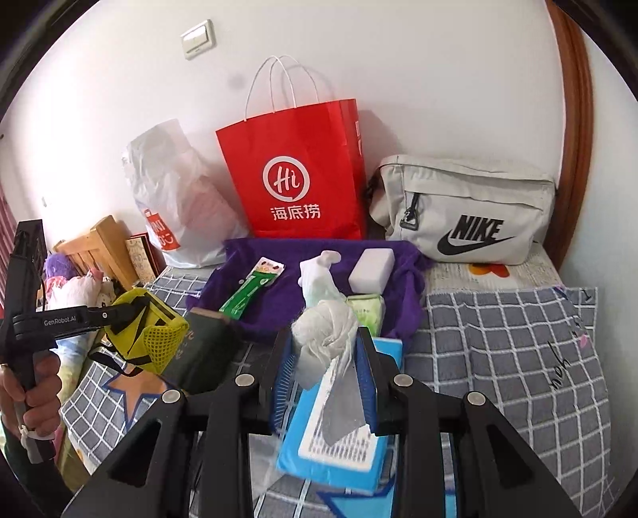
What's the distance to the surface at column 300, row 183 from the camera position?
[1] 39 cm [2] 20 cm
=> 1
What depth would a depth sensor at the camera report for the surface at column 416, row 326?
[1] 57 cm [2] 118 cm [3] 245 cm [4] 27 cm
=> 4
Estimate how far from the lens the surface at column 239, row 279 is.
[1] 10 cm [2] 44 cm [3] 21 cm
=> 2
